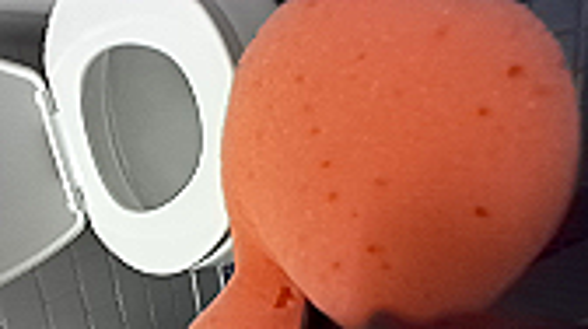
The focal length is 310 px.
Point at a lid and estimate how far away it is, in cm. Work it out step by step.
Position in the image: (40, 225)
Edges: (41, 260), (42, 85)
Apparent span = √((42 - 41)² + (260 - 85)²) = 175 px
True span ≈ 27.8 cm
Depth = focal length × true span / apparent span = 310 × 27.8 / 175 = 49.2 cm
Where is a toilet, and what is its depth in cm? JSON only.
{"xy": [127, 166], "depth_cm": 51.6}
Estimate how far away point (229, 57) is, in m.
0.192
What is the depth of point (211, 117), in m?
0.222
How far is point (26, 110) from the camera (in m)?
0.480
